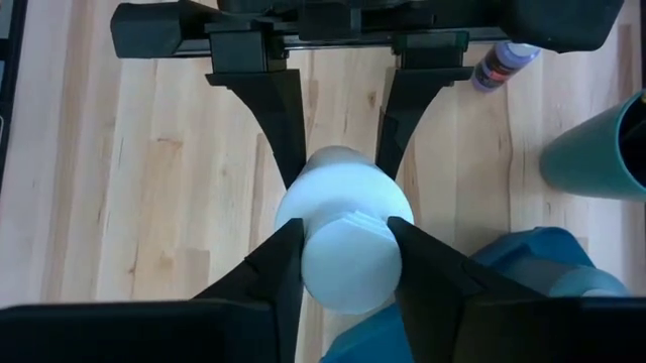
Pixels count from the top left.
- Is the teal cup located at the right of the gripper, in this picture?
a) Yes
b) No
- a) Yes
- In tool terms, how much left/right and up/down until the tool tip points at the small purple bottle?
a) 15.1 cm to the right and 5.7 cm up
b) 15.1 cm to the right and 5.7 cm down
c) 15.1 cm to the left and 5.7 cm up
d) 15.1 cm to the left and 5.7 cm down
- a) 15.1 cm to the right and 5.7 cm up
